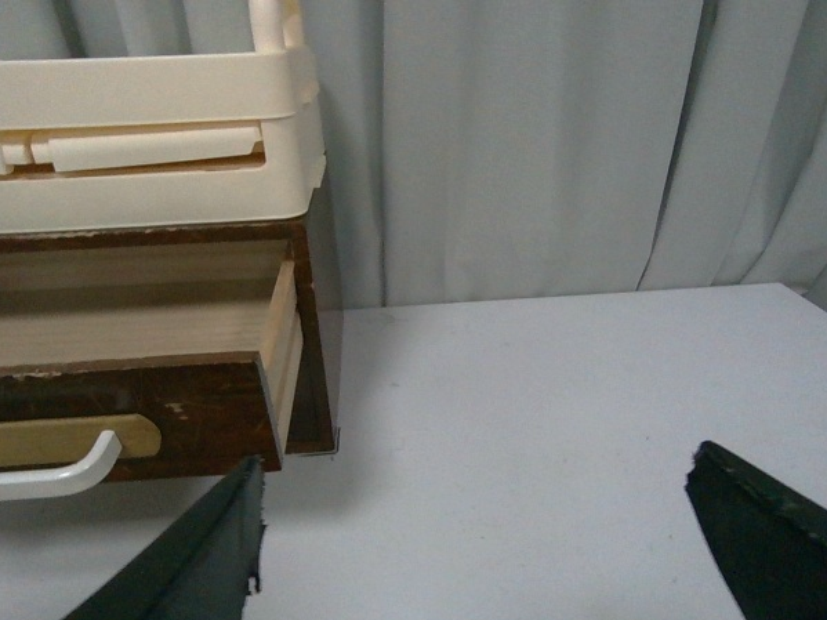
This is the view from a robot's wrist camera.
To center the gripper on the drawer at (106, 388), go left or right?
Left.
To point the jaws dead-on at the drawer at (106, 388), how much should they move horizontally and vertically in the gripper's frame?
Left: 159 mm, then down: 88 mm.
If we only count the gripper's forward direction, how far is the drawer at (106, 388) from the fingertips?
Around 146 mm.
